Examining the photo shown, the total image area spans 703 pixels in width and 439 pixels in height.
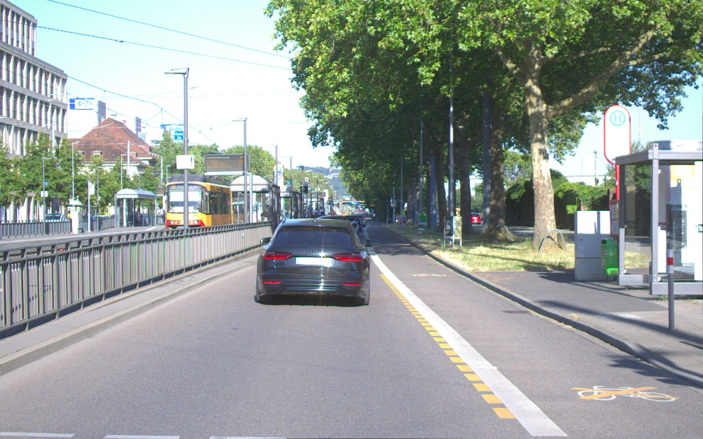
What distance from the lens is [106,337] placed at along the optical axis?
14560 millimetres

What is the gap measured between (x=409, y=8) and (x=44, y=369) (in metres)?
23.3

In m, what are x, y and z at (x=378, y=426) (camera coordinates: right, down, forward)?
(0.21, 1.49, 8.93)

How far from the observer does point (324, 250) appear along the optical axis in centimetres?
1940

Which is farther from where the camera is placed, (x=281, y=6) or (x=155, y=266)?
(x=281, y=6)

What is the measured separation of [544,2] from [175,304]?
14431 mm

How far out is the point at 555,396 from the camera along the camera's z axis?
1077cm

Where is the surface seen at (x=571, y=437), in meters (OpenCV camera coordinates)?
(1.53, 1.52, 8.63)

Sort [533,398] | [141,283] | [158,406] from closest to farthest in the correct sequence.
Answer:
[158,406] → [533,398] → [141,283]

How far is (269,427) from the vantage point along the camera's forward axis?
8692mm

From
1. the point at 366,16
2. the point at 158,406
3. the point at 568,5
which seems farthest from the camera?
the point at 366,16

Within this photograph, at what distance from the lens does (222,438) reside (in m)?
8.35

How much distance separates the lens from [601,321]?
17273 mm

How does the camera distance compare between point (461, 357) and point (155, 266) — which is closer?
point (461, 357)

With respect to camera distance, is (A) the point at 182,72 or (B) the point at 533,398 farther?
(A) the point at 182,72

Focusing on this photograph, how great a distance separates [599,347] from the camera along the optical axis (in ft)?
48.5

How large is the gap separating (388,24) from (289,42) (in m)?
12.5

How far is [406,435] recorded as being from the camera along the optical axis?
336 inches

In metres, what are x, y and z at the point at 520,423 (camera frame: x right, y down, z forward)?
(1.25, 1.51, 9.11)

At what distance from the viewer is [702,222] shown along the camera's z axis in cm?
2421

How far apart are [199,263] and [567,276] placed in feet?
26.6

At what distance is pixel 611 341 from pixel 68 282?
6.82 metres

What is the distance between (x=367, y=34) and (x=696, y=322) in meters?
21.2
